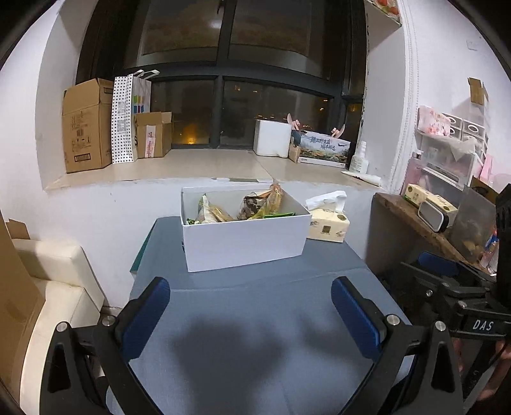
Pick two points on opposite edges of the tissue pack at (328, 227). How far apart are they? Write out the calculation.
Real size ≈ 9.2 cm
Endpoints: (327, 241), (331, 210)
Size in pixels = √((331 - 327)² + (241 - 210)²) = 31 px
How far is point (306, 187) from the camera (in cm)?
64.8
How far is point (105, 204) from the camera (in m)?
0.528
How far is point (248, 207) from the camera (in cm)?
49.8
